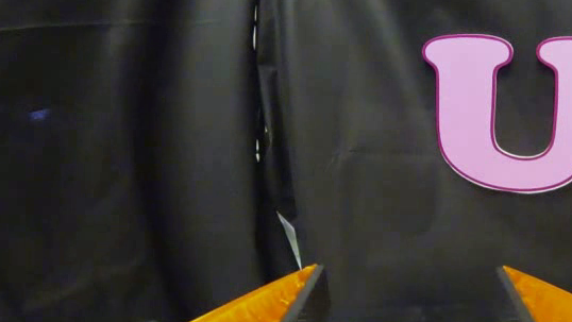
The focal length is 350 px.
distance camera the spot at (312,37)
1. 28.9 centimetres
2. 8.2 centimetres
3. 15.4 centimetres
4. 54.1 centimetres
4.
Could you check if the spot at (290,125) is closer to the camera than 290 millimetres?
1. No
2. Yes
1.
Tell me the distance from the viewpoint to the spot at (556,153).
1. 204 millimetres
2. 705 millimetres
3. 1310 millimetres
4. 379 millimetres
4.
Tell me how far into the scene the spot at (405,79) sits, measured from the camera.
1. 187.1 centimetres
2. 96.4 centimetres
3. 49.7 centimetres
3.
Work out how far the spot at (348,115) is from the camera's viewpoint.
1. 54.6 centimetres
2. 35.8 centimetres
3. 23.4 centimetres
1.
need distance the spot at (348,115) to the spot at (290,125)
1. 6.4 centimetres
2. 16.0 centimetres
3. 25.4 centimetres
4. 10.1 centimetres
4.
